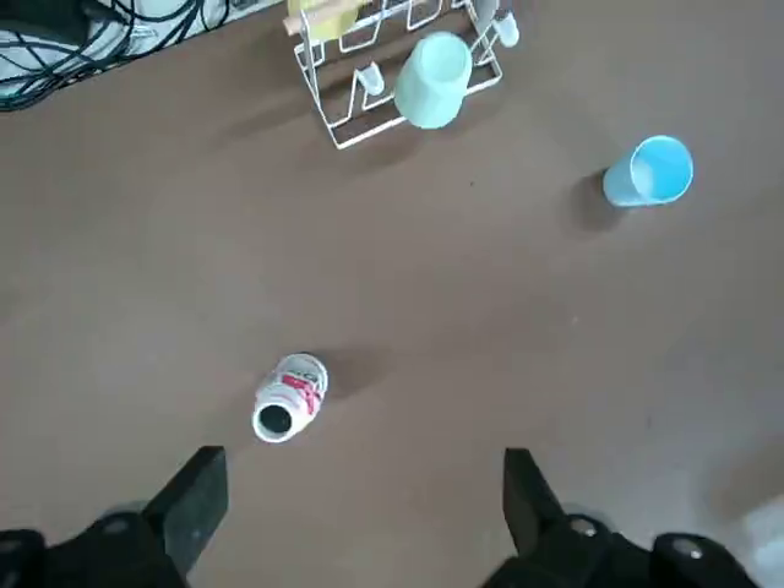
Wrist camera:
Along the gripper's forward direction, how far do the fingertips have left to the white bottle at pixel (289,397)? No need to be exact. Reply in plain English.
Along where the gripper points, the separation between its tips and the white bottle at pixel (289,397) is 252 millimetres.
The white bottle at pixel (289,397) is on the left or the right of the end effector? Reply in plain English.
To center on the white bottle at pixel (289,397), the arm must translate left.
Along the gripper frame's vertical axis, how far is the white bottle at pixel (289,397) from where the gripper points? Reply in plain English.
The TCP, moving up or down in the gripper's own frame to center on the white bottle at pixel (289,397), needs to go 67 millimetres down.
